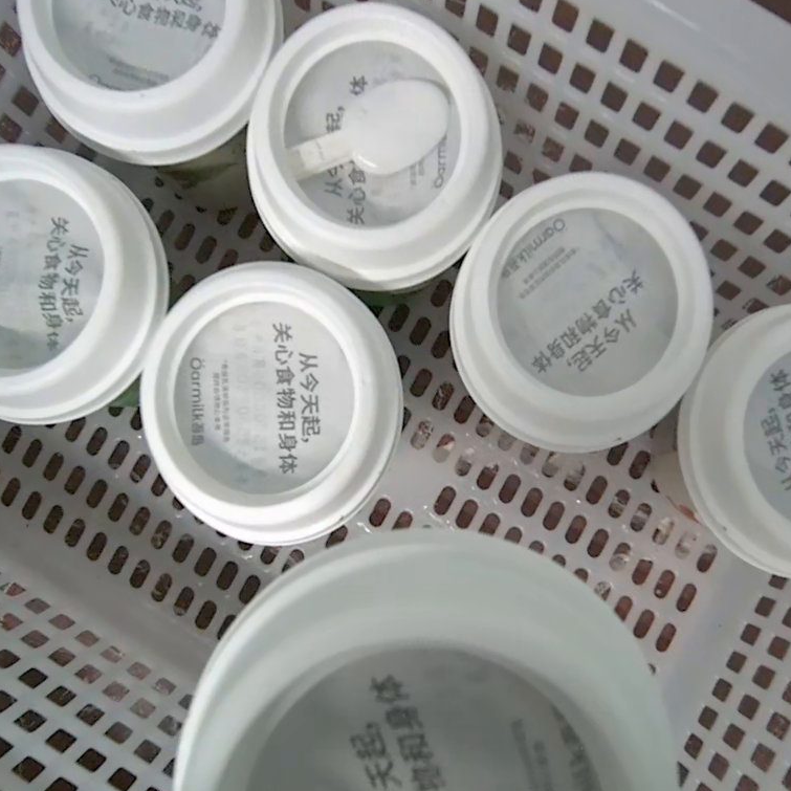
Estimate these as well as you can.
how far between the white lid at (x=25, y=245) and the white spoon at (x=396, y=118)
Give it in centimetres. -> 10.8 cm.
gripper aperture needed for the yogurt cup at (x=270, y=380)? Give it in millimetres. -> 68 mm.
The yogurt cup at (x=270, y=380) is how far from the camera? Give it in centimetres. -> 19.5 cm.
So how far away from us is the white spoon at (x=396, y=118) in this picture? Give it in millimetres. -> 196 mm.
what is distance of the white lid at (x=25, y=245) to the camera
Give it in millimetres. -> 197 mm.
